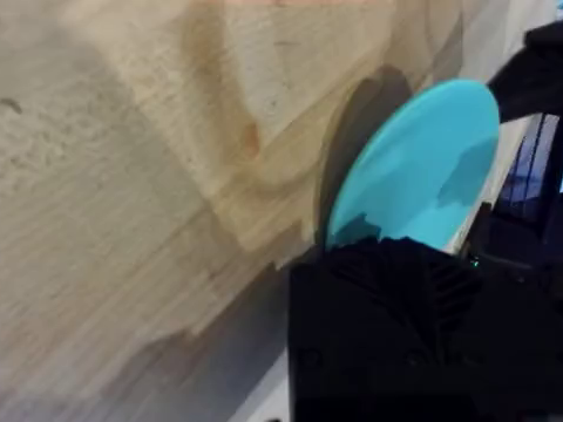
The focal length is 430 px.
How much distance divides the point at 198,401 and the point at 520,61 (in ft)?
0.835

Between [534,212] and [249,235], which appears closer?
[249,235]

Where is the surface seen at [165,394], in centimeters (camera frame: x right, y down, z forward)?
(-3.4, 5.4, 12.4)

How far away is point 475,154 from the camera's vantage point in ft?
0.667

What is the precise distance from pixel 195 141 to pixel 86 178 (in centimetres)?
3.1

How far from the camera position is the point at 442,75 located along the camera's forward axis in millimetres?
273

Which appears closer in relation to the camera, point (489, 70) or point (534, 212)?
point (489, 70)

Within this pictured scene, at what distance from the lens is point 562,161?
113.8 centimetres

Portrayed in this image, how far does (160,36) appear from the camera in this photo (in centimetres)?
9.6

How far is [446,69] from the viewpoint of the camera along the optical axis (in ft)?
0.909

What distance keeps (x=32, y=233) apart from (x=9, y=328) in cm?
1.9

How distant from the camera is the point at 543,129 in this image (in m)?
1.167

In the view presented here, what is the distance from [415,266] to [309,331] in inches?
2.21

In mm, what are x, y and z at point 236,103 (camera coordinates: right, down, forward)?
(-13, -30, 121)

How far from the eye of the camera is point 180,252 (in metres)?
0.116

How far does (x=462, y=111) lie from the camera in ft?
0.610

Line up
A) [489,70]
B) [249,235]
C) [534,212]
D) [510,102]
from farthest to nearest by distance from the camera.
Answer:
[534,212] > [489,70] > [510,102] > [249,235]
